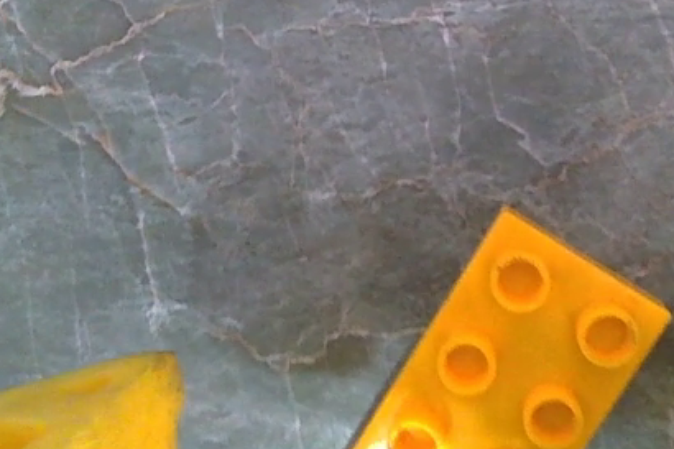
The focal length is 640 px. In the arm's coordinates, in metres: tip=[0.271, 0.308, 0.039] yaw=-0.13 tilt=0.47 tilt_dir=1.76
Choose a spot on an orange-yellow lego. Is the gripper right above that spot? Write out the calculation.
Orange-yellow lego: pixel (543, 336)
Spot straight below the gripper: (446, 359)
Offset right in the picture ≈ 0.016 m
Offset up in the picture ≈ 0.004 m
Picture right, in the arm's axes = (cos(yaw), sin(yaw)) = (cos(-0.13), sin(-0.13)) = (0.992, -0.130)
Picture up, in the arm's axes = (-sin(yaw), cos(yaw)) = (0.130, 0.992)
Move = offset right · picture right + offset up · picture up = 0.016 · (0.992, -0.130) + 0.004 · (0.130, 0.992) = (0.016, 0.002) m
Goal = tip + move = (0.271, 0.308) + (0.016, 0.002) = (0.287, 0.310) m
Length of the move = √(0.016² + 0.002²) = 0.016 m
Lined up (within 0.02 m)? 0.016 < 0.02, so yes
